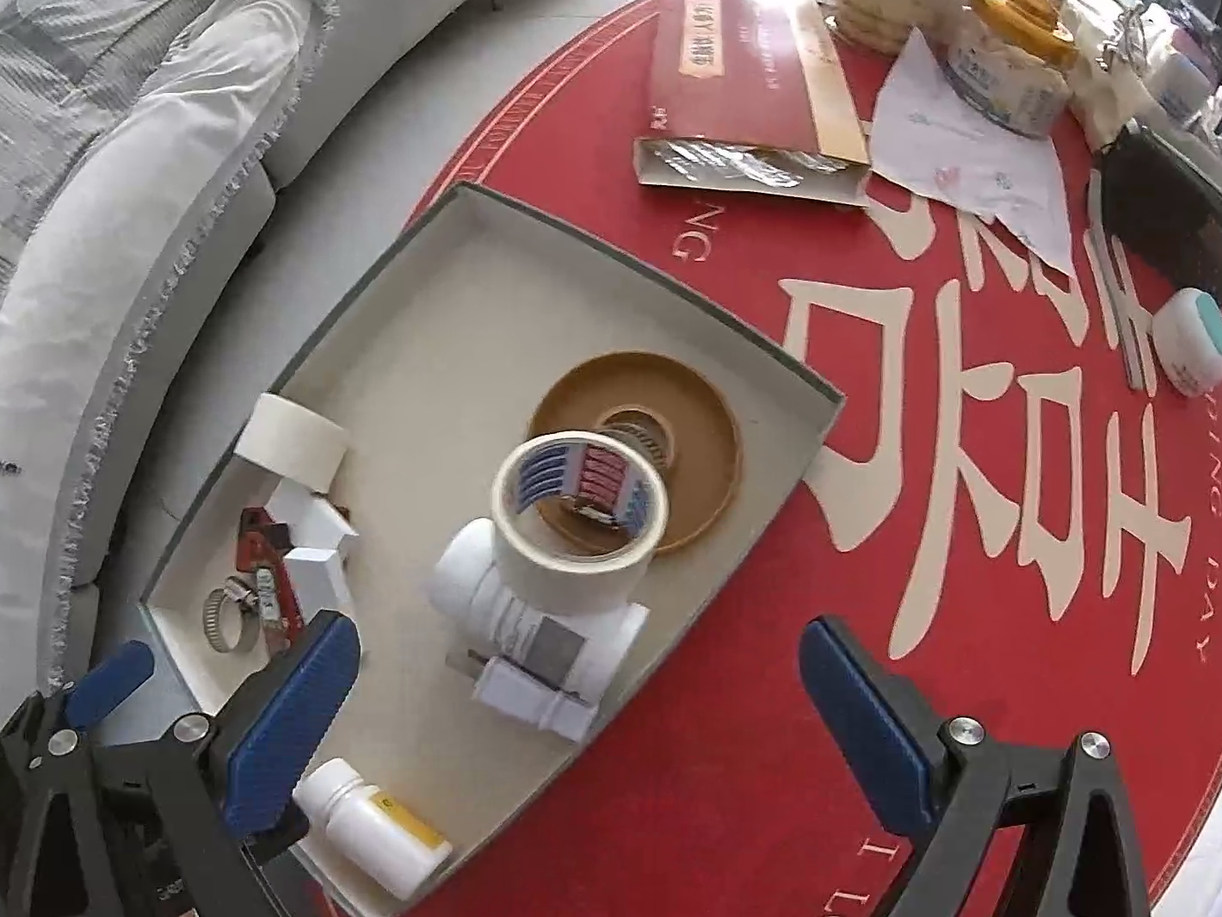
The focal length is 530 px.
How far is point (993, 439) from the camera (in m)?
0.189
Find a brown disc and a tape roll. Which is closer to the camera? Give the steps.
Brown disc: pixel (649, 400), depth ~ 20.7 cm
Tape roll: pixel (611, 482), depth ~ 18.1 cm
Depths: 18.1 < 20.7
Answer: tape roll
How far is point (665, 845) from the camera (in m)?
0.170
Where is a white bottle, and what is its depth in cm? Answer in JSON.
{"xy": [362, 820], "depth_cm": 16.0}
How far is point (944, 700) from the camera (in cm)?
16.5
